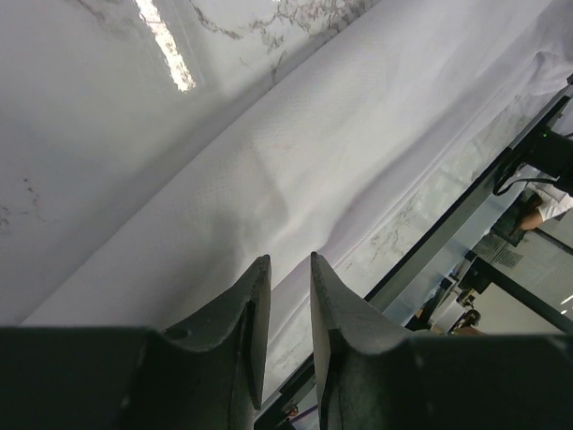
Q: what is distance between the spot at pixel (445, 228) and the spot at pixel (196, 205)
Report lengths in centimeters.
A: 49.0
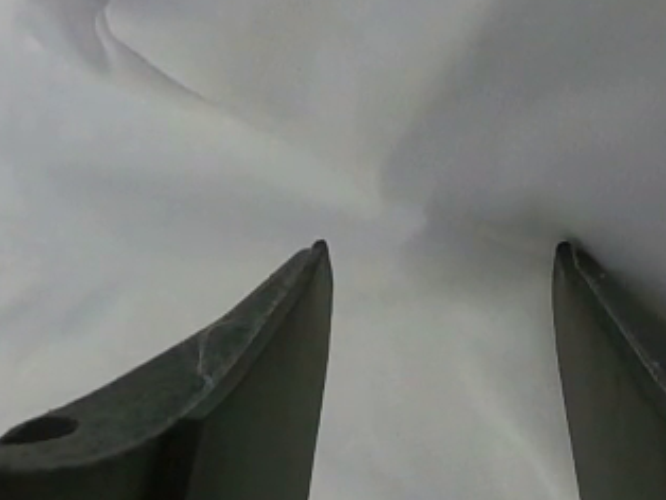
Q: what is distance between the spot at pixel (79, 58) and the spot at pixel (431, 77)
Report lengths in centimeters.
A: 11.4
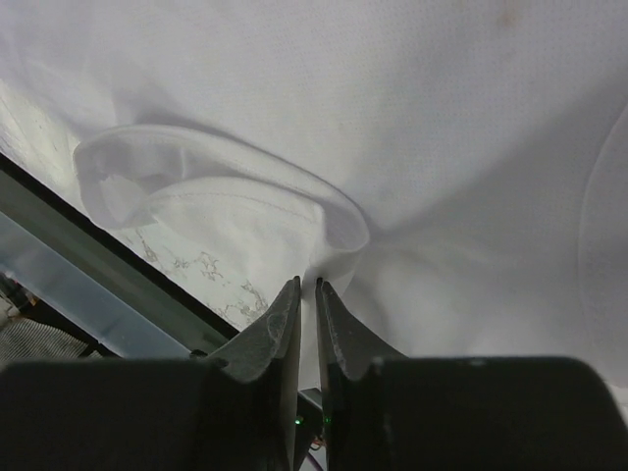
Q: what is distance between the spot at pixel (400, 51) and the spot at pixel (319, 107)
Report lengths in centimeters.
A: 3.3
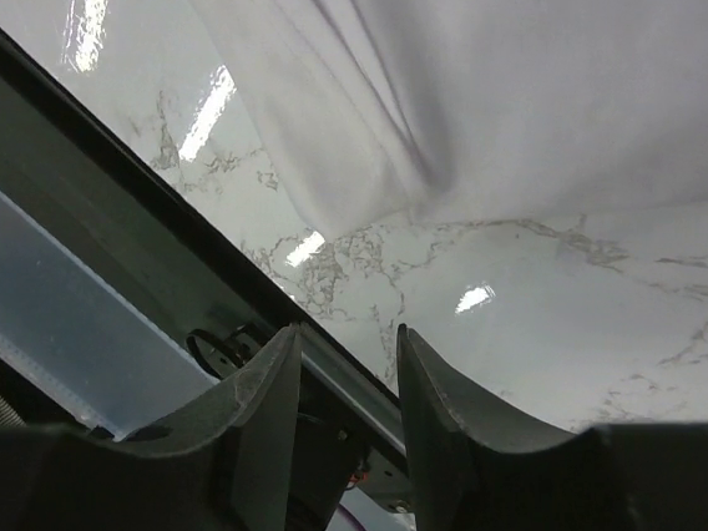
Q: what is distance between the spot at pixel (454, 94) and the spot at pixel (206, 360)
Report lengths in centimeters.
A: 25.6
